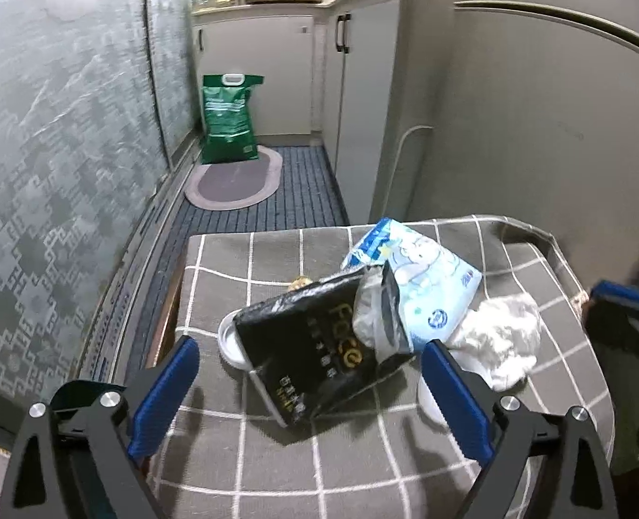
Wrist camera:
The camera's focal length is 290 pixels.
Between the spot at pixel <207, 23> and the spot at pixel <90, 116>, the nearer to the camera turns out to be the spot at pixel <90, 116>.
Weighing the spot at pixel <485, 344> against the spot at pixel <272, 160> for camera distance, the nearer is the spot at pixel <485, 344>.
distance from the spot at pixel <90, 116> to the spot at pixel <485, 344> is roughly 73.3 cm
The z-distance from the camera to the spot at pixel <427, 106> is 43.9 cm.
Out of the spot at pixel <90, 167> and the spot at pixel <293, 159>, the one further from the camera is the spot at pixel <293, 159>.
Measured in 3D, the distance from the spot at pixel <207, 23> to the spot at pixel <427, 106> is 110.8 cm.
